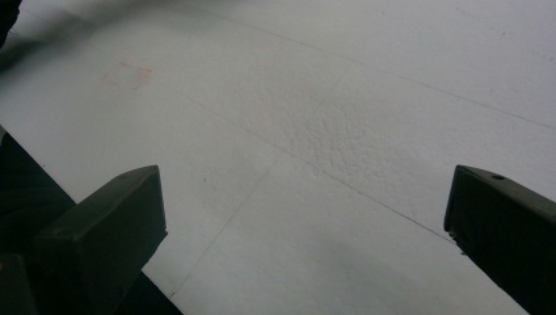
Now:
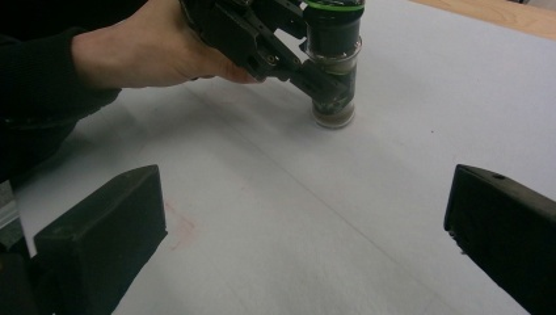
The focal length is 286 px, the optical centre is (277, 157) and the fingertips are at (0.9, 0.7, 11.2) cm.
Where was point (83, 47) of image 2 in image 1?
out of view
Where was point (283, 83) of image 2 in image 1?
out of view
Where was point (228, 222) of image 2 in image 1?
[181, 61]
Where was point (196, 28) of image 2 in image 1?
out of view
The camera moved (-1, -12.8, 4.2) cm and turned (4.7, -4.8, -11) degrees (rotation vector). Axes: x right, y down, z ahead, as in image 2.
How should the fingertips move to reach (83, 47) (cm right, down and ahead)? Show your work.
Match in image 1: out of view, so can't triangulate
Depth by eye: about 21.0 cm
Right of the camera: about -14.4 cm
Down from the camera: about -8.1 cm
Offset = (right, down, depth) - fingertips = (-14.4, -8.1, 21.0) - (0.9, 0.7, 11.2) = (-15.3, -8.8, 9.8) cm
If I closed now, would that point be between the fingertips? no
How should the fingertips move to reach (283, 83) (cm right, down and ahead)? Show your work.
Match in image 1: out of view, so can't triangulate
Depth by eye: about 31.2 cm
Right of the camera = (x - centre x) * depth / focal length = (283 - 277) * 31.2 / 286 = 0.7 cm
Down from the camera = (y - centre y) * depth / focal length = (83 - 157) * 31.2 / 286 = -8.1 cm
Offset = (right, down, depth) - fingertips = (0.7, -8.1, 31.2) - (0.9, 0.7, 11.2) = (-0.2, -8.8, 20.0) cm
If I closed now, would that point be between the fingertips? no
